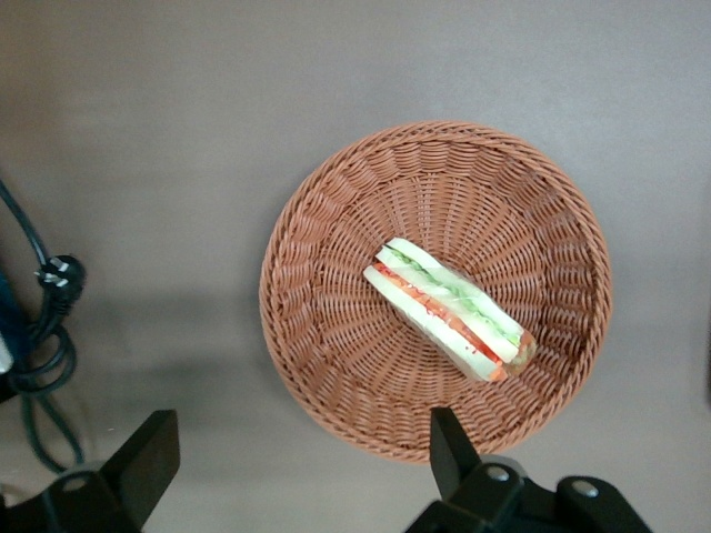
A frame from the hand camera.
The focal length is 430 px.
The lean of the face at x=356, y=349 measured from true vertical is 85°.
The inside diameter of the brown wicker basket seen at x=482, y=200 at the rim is 27.2 centimetres.
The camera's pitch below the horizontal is 81°.
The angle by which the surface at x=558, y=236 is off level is 63°.
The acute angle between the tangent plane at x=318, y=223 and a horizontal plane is 60°.
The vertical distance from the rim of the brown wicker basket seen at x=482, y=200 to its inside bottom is 4.2 centimetres.
